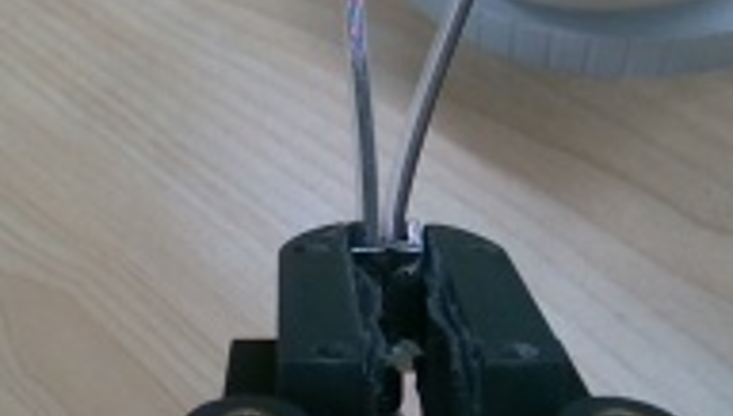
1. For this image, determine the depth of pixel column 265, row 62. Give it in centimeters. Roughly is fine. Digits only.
25
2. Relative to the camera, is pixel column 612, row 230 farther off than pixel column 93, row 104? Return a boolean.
false
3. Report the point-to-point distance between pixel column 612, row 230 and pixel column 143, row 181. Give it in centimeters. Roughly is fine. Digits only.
13
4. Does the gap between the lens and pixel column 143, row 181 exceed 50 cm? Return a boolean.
false
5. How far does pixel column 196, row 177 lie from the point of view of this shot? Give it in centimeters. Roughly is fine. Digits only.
23
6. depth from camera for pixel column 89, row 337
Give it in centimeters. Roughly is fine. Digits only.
22
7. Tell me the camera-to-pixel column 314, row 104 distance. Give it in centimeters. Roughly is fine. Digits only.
24
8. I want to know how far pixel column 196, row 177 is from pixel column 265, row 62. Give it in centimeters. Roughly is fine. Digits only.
4
